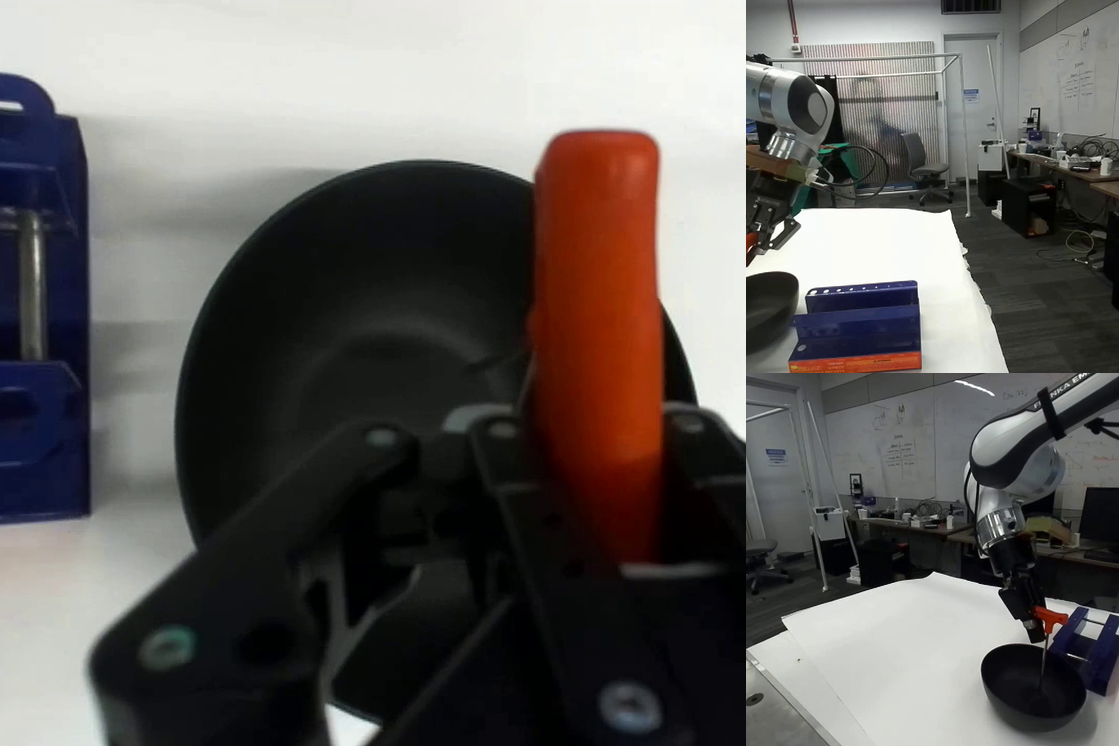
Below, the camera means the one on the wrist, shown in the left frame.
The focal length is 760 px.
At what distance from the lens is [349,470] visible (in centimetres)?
11.6

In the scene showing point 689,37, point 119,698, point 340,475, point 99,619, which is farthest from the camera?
point 689,37

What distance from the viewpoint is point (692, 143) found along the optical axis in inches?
13.47

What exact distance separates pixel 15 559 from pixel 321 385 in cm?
10.9

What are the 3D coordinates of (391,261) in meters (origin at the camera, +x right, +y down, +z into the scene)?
(0.008, -0.041, 0.282)

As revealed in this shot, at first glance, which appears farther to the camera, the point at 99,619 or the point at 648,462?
the point at 99,619

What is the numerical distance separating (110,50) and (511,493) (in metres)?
0.257

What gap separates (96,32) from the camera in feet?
0.950

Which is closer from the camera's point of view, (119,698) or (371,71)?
(119,698)

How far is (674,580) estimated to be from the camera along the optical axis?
0.296 feet

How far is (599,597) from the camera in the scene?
79 millimetres

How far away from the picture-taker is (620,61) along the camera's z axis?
1.121ft

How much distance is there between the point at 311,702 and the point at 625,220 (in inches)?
3.27

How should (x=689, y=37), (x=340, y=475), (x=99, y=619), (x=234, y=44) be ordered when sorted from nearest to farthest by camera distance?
(x=340, y=475), (x=99, y=619), (x=234, y=44), (x=689, y=37)

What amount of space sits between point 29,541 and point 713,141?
12.86 inches

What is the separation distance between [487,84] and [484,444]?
9.56 inches

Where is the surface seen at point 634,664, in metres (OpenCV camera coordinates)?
(0.025, 0.027, 0.069)

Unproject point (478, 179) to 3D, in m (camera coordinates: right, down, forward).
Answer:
(0.037, -0.067, 0.259)

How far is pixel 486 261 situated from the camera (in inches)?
11.12

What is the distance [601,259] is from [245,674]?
0.080 m

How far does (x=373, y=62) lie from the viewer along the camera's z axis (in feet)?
1.026

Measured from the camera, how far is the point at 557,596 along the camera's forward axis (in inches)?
3.15

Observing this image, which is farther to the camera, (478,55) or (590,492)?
(478,55)
